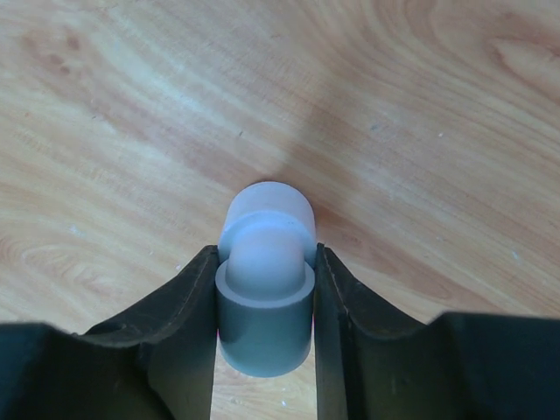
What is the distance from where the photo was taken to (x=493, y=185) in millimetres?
154

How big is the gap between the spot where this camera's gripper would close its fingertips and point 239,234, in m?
0.019

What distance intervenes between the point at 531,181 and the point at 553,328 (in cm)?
14.3

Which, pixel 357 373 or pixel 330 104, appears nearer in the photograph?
pixel 357 373

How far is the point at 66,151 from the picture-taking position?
0.530 ft

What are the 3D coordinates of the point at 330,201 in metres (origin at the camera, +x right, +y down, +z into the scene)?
(0.021, -0.004, 0.162)

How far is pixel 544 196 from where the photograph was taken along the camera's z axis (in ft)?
0.507

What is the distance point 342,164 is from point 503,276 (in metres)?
0.089

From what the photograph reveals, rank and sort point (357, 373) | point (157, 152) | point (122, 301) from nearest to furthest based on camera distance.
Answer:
1. point (357, 373)
2. point (157, 152)
3. point (122, 301)

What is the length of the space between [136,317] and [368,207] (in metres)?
0.111

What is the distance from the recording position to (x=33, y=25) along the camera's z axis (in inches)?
5.57

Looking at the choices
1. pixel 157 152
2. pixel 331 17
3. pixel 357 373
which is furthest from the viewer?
pixel 157 152

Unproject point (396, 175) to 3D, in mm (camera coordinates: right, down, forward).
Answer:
(48, -14, 155)

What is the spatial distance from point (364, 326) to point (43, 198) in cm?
16.5

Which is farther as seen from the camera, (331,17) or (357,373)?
(331,17)

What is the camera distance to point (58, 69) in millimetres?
148

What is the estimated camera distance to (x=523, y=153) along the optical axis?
5.84 inches

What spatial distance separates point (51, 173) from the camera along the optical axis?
0.166 metres

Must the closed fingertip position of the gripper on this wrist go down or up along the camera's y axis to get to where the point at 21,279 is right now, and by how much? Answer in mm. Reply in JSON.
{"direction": "down", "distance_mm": 20}

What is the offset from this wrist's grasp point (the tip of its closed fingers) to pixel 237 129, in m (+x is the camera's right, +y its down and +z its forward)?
(-0.005, -0.050, 0.003)

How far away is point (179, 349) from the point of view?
2.94 inches

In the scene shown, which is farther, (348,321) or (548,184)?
(548,184)

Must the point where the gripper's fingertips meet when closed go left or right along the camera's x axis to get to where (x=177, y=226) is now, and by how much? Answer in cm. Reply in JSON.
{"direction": "left", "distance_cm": 3.6}

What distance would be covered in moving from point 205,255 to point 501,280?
13.3 cm

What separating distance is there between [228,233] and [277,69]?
65 millimetres

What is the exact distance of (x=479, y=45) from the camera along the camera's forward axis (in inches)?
5.30

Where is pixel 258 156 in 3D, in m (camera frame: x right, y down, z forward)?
(-0.009, -0.022, 0.156)
